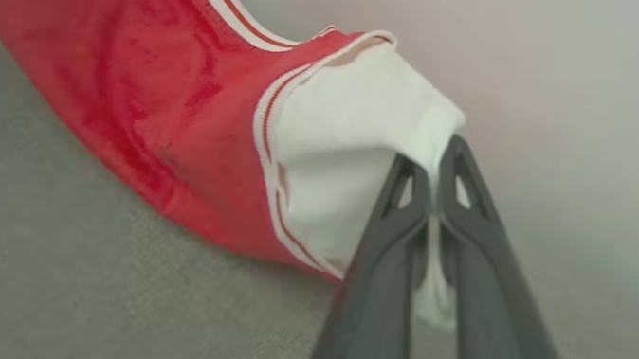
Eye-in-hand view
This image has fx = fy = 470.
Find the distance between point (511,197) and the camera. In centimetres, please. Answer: About 47.4 centimetres
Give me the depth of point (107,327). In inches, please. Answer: About 9.1 inches
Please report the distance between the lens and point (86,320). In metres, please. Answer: About 0.232 metres
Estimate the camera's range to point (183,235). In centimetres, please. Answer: About 26.6 centimetres
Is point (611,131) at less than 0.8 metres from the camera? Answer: Yep
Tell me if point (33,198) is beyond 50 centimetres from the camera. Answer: Nope
